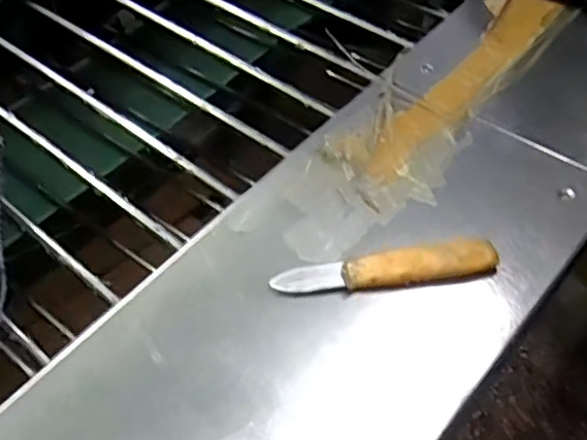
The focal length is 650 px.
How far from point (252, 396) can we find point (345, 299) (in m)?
0.10

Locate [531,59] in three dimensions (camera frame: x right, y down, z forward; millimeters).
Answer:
(228, -154, 633)

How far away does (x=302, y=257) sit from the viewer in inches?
19.48

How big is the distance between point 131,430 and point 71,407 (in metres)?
0.04

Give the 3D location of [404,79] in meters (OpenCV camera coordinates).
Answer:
(0.104, -0.131, 0.617)

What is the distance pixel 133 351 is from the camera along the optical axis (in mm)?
444

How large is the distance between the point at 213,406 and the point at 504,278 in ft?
0.74

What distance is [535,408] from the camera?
1135 mm

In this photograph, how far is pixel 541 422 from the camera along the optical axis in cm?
112.4

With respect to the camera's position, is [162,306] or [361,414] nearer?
[361,414]

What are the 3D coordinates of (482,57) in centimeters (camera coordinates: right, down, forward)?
(18.0, -15.5, 62.8)

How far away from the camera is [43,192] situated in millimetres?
1003

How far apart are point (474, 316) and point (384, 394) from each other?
86mm

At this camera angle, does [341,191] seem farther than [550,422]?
No

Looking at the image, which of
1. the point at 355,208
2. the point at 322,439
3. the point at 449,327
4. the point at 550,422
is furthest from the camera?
the point at 550,422

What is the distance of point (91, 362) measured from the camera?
1.441ft

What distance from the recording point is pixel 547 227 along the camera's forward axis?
19.68 inches

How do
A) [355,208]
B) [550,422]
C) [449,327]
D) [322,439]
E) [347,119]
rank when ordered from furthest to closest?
[550,422] > [347,119] > [355,208] > [449,327] > [322,439]

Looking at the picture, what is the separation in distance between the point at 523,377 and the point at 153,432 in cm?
90.9

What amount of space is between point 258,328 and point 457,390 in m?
0.14

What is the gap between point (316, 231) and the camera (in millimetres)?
511

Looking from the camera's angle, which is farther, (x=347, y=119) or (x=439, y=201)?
(x=347, y=119)

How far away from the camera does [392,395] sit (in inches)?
16.53
